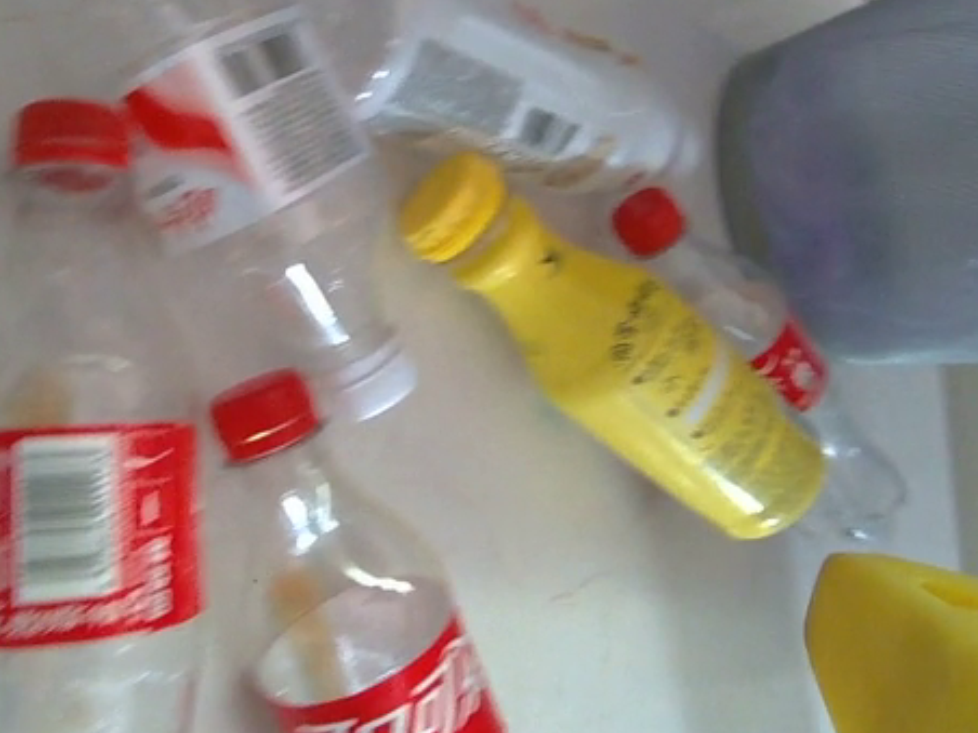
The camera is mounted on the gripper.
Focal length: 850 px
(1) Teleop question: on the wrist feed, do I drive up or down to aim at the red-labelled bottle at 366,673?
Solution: down
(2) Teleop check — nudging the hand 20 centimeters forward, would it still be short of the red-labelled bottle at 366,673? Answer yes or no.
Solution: No.
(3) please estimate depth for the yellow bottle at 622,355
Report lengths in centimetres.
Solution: 31.8
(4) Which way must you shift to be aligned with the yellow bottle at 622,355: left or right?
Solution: right
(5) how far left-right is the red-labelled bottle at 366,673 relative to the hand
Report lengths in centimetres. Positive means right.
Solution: -0.3
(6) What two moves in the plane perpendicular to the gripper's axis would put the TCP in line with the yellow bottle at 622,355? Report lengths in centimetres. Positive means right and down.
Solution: 9.1, 9.0
